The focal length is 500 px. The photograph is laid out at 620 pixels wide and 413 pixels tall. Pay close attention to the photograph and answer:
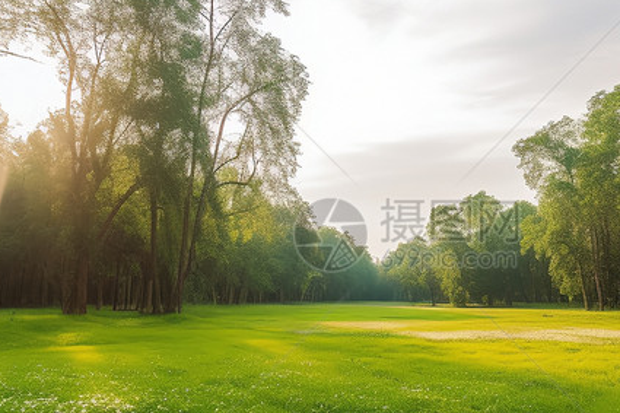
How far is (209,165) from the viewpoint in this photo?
146 ft

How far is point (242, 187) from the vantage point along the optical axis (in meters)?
49.4

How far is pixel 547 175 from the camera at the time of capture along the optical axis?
58.4 metres

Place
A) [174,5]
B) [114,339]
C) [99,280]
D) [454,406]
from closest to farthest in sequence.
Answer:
1. [454,406]
2. [114,339]
3. [174,5]
4. [99,280]

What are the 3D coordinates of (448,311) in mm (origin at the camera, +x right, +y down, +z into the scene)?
(20822, 15632, 70307)

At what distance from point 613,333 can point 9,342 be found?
115ft

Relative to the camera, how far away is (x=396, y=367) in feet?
60.2

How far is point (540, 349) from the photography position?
899 inches

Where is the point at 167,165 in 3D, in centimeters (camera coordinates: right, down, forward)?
(-1047, -298, 4230)

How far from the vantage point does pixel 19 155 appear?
6439cm

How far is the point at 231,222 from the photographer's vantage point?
2244 inches

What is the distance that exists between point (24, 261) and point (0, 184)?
1315 cm

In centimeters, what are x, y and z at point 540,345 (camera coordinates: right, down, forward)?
(1248, 750, 2463)

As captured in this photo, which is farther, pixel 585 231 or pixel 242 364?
pixel 585 231

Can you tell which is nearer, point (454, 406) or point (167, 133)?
point (454, 406)

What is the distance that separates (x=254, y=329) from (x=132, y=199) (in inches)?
846

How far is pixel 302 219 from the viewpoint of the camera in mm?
47249

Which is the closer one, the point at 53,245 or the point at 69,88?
the point at 69,88

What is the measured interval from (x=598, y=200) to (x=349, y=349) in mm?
46041

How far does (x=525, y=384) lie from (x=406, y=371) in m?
4.45

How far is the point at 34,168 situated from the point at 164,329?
33.7 metres

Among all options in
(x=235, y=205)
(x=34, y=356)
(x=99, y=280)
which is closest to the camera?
(x=34, y=356)

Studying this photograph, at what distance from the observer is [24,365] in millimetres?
20108
